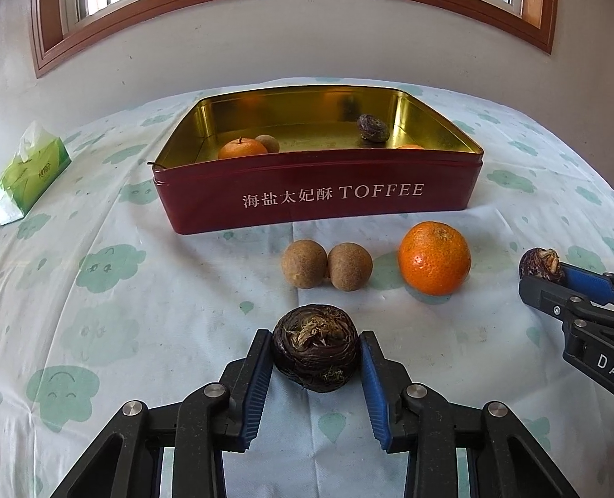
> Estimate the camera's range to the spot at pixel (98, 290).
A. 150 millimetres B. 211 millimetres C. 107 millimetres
A
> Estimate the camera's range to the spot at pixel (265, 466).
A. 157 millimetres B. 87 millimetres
B
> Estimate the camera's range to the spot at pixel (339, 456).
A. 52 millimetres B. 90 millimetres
B
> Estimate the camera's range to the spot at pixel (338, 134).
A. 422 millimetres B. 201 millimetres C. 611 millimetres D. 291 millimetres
D
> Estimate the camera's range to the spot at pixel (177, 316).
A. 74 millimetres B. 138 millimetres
B
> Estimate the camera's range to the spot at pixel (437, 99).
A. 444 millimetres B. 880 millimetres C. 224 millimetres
A
